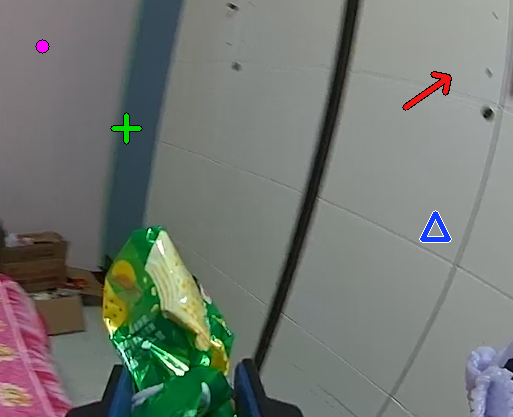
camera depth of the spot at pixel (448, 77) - 67.2 centimeters
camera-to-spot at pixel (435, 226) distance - 69.8 centimeters
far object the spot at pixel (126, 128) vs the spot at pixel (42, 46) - the spot at pixel (126, 128)
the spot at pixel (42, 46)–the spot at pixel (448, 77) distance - 148.8 centimeters
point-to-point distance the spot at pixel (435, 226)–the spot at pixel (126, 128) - 136.3 centimeters
